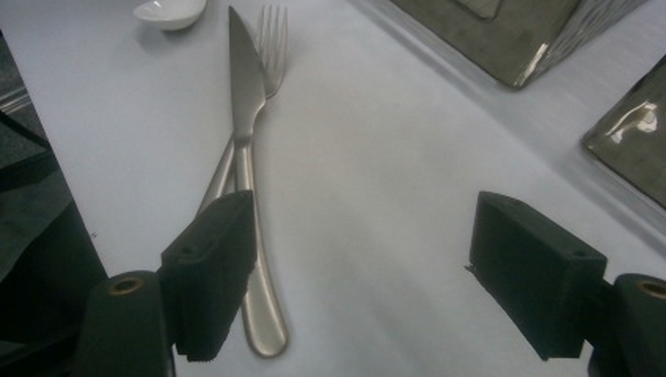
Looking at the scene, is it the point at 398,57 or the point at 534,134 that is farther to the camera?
the point at 398,57

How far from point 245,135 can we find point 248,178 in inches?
1.01

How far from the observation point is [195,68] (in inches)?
9.19

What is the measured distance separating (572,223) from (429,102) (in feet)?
0.34

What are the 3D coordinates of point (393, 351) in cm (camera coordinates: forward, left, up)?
(15.1, -2.7, -7.2)

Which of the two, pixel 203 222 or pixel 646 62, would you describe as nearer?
pixel 203 222

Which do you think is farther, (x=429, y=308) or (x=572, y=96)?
(x=572, y=96)

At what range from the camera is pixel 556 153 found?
0.20 meters

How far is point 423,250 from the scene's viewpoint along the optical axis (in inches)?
6.77

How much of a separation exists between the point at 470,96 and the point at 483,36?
36mm

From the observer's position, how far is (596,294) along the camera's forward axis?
6.7cm

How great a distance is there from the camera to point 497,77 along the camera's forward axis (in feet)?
0.72

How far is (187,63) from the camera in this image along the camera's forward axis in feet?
0.77

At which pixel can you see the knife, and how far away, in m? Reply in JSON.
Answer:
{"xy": [244, 118], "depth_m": 0.201}

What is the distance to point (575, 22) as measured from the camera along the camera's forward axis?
185mm

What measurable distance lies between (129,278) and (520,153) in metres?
0.20

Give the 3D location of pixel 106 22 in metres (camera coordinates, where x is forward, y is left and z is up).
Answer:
(0.257, 0.172, 0.126)

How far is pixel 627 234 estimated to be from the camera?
0.570ft
